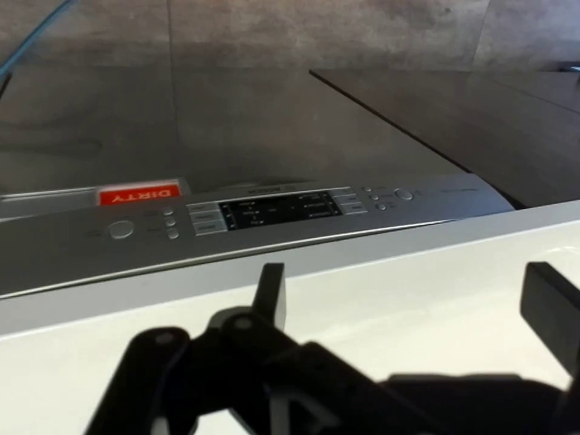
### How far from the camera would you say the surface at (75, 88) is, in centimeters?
81.7cm

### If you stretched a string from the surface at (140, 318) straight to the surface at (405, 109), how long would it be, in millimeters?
700mm

